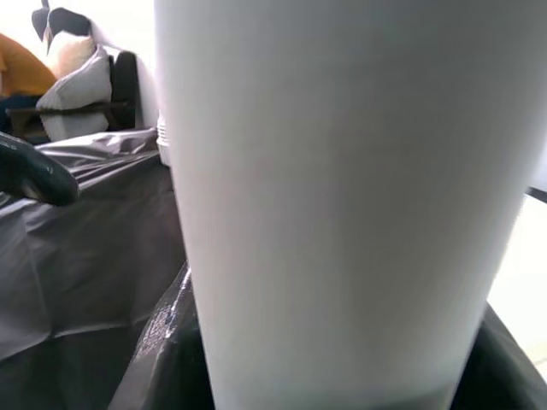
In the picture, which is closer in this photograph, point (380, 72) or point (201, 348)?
point (380, 72)

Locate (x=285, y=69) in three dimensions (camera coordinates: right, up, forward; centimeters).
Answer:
(0.2, 1.6, 4.1)

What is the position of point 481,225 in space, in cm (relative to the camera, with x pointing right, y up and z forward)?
(3.1, -0.4, 5.0)

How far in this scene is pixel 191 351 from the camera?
0.195 ft

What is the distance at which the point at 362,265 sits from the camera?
49 mm

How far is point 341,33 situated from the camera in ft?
0.127

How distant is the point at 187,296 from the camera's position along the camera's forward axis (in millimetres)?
66

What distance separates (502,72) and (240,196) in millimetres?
36

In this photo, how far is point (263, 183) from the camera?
47mm

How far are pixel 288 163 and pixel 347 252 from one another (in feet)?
0.049

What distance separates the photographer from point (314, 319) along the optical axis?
53 mm

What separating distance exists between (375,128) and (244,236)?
0.023m

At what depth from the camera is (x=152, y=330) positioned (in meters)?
0.062

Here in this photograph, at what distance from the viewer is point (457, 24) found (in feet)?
0.126

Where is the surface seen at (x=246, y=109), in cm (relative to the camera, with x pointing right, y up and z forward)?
(-0.3, 1.2, 4.4)

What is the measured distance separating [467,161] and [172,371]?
54mm

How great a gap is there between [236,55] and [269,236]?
0.024 metres

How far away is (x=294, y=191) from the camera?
4.6 cm
